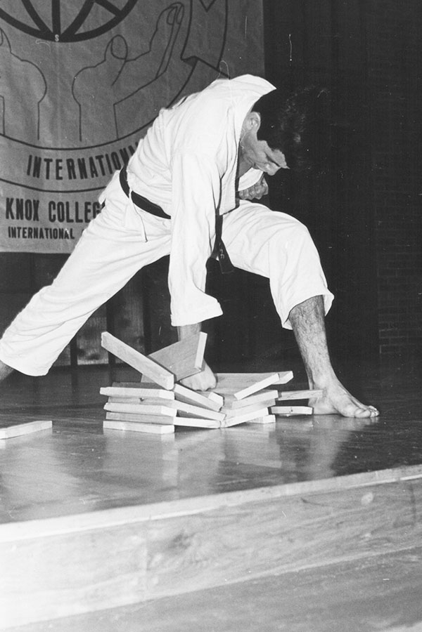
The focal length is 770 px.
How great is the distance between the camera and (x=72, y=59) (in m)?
4.95

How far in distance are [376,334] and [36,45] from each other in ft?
12.0

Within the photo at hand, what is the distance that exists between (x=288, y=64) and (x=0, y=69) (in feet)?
8.39

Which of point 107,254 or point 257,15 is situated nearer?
point 107,254

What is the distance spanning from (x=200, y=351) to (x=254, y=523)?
83 centimetres

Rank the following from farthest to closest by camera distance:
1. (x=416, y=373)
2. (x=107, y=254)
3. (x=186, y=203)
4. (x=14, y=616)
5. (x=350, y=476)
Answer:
(x=416, y=373) > (x=107, y=254) > (x=186, y=203) > (x=350, y=476) > (x=14, y=616)

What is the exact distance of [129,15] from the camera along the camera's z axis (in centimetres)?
507

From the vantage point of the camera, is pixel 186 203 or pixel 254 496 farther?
pixel 186 203

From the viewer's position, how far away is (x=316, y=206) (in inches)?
256

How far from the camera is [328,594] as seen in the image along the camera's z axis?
1265 millimetres

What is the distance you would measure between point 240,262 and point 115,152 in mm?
2830

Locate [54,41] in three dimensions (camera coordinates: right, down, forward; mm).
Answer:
(-999, -1753, 4891)

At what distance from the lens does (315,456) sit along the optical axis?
5.41 feet

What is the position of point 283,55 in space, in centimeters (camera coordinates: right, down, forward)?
(60, -215, 632)

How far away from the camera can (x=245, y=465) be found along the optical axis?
5.20 ft

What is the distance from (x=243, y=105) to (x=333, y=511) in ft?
4.27

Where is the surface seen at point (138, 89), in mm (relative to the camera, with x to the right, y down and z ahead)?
(-490, -1526, 5156)

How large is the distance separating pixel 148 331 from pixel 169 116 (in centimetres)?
384

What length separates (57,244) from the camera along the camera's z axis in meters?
5.01

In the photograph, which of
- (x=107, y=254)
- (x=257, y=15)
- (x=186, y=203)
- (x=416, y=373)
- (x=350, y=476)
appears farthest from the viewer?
(x=257, y=15)

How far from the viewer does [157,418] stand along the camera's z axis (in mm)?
2207

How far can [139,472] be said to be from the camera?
155 centimetres

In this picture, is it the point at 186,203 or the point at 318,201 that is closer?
the point at 186,203
